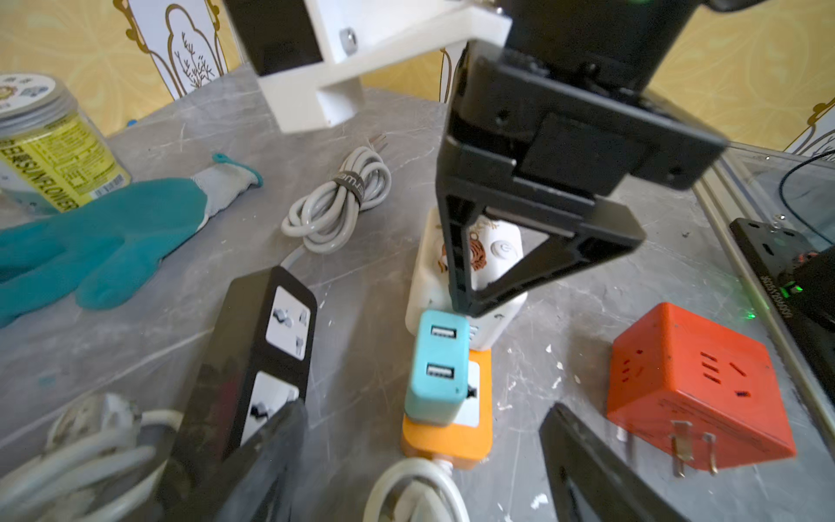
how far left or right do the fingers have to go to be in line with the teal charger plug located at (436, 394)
Right 7 mm

